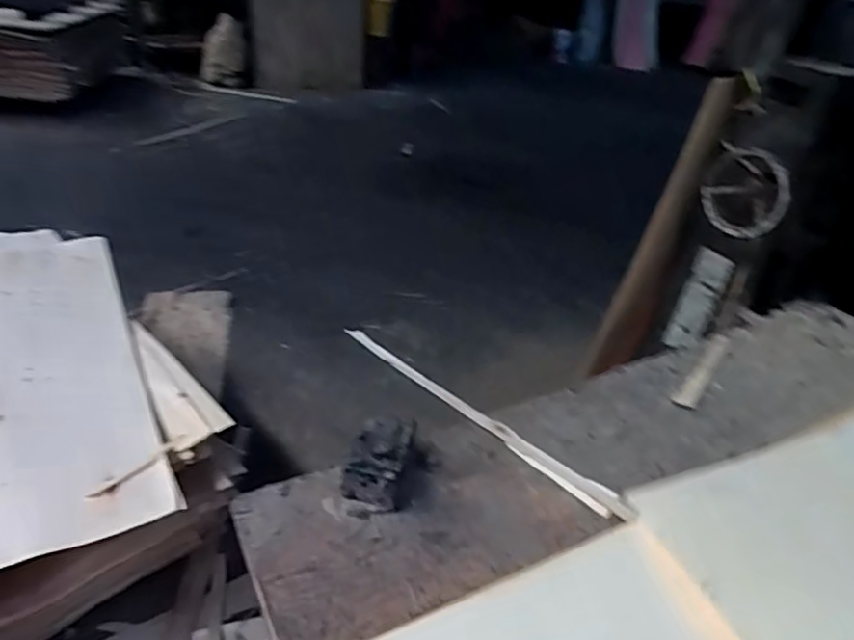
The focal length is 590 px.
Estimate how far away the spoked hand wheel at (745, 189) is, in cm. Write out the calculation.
Edges: (745, 148), (745, 240)
Real size ≈ 17.9 cm
Size in pixels = 240 - 148 = 92 px
Depth = focal length · real size / size in pixels = 590 · 17.9 / 92 = 114.8 cm
